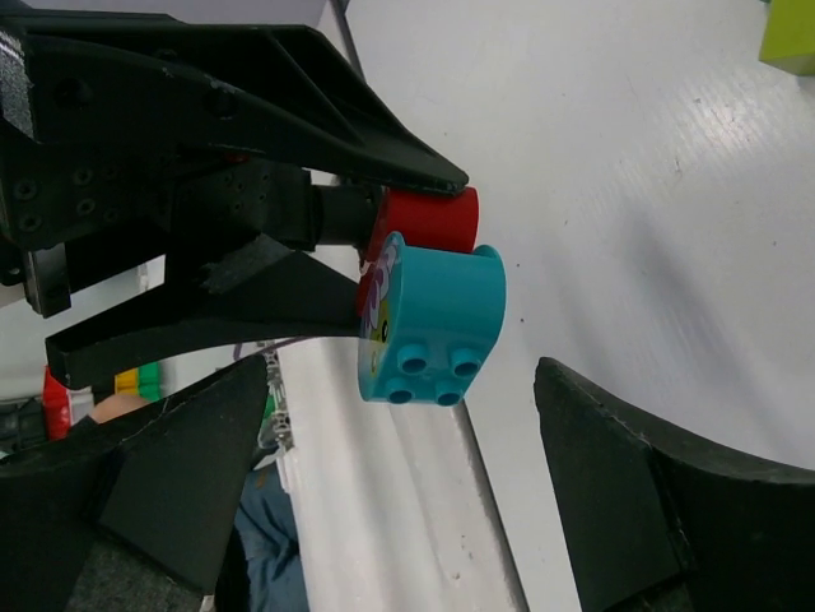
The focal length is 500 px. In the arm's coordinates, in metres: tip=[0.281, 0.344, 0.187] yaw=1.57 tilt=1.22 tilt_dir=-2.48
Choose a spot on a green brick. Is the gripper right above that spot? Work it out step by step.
Green brick: pixel (787, 47)
Going straight down, the gripper lands at: (399, 365)
Error right in the image ≈ 0.039 m
Error up in the image ≈ 0.110 m
Image right, in the arm's axes = (cos(yaw), sin(yaw)) = (cos(1.57), sin(1.57)) = (0.001, 1.000)
Image up, in the arm's axes = (-sin(yaw), cos(yaw)) = (-1.000, 0.001)
Move = error right × image right + error up × image up = 0.039 × (0.001, 1.000) + 0.110 × (-1.000, 0.001) = (-0.110, 0.039) m
Goal = tip + move = (0.281, 0.344) + (-0.110, 0.039) = (0.171, 0.383) m
Distance to move = √((-0.110)² + 0.039²) = 0.117 m
Lined up (within 0.02 m)? 0.117 ≥ 0.02, so no
